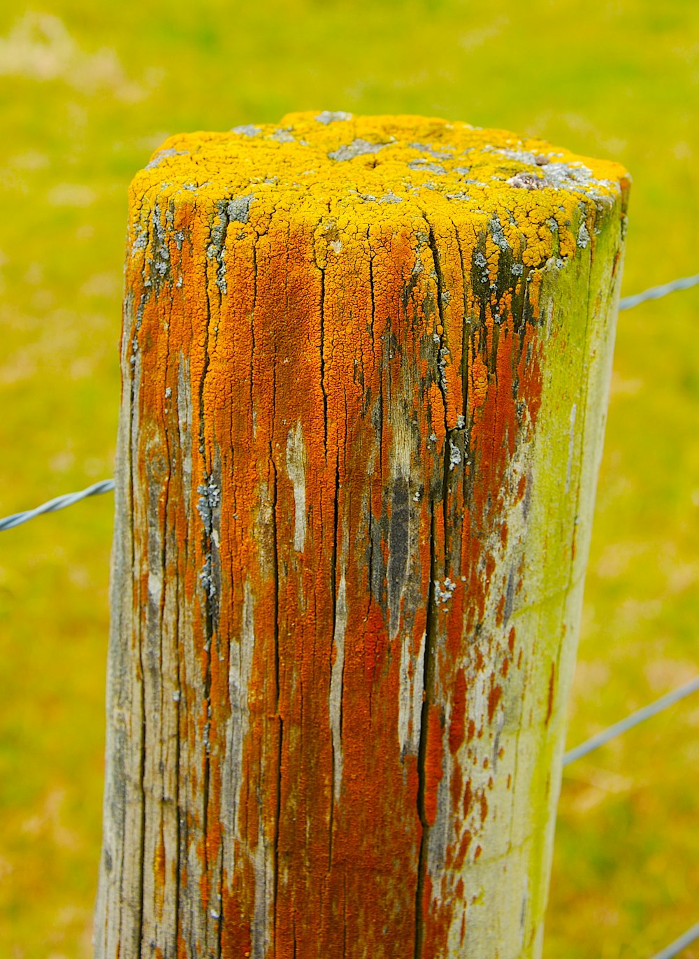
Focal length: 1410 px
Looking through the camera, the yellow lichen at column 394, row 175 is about 43 centimetres away.
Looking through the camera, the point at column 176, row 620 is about 43 centimetres away.
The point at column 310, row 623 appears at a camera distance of 41 centimetres.
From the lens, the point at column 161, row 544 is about 43 centimetres away.
